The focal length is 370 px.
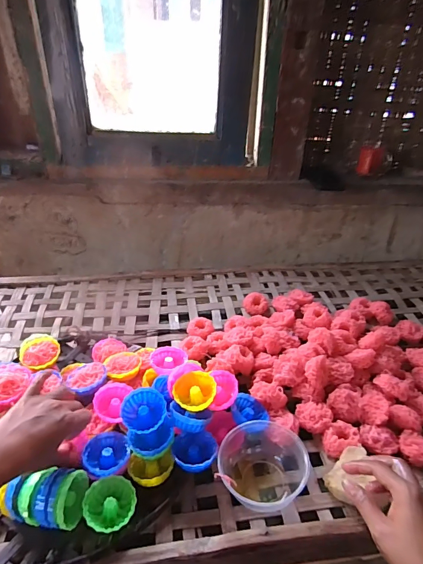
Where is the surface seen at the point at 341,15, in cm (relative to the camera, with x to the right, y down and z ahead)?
(31.6, -64.5, 90.3)

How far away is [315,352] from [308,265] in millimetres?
368

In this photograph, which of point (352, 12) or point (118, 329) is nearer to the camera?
point (118, 329)

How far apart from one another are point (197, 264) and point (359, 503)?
0.76 metres

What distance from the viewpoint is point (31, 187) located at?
3.071 feet

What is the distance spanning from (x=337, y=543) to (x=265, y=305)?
1.439ft

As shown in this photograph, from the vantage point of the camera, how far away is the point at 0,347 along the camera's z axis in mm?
700

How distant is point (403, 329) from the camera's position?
0.75m

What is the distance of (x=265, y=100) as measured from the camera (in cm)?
90.2

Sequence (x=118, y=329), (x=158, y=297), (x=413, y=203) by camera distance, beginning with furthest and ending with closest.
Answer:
(x=413, y=203) → (x=158, y=297) → (x=118, y=329)

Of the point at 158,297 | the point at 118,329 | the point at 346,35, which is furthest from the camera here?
the point at 346,35

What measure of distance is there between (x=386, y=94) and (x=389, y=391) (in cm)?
81.0

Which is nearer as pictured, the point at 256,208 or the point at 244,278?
the point at 244,278

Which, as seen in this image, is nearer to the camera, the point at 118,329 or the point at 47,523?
the point at 47,523

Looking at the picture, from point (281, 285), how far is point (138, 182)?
0.45 meters

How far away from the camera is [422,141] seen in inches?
41.90

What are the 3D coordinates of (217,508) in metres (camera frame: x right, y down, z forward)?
(0.007, 0.289, 0.476)

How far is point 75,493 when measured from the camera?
0.46 m

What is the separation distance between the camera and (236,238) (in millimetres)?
1038

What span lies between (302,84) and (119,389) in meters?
0.80

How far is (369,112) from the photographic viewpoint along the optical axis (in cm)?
102.5

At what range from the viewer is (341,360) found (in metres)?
0.65

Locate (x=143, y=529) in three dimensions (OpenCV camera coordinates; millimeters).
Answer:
(-82, 298, 448)
